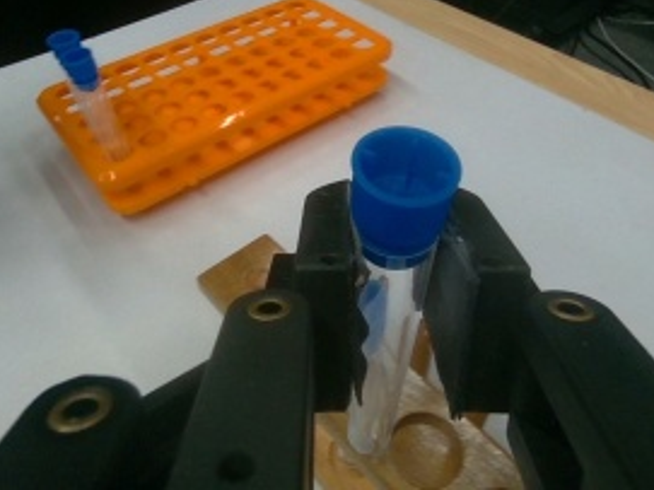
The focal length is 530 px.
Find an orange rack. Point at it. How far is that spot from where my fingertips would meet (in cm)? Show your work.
Where the fingertips would meet: pixel (378, 230), depth ≈ 11.2 cm
Orange rack: pixel (215, 95), depth ≈ 36.5 cm
Forward = object depth − fingertip depth = 36.5 − 11.2 = 25.3 cm
Right of the fingertips ≈ -9.3 cm
Down from the fingertips ≈ -7.9 cm
Distance = √(forward² + right² + down²) = √(25.3² + (-9.3)² + (-7.9)²) = 28.1 cm
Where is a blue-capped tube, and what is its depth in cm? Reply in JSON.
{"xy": [406, 170], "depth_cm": 7.1}
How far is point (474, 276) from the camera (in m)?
0.070
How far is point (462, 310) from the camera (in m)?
0.074
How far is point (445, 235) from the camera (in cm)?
7.7
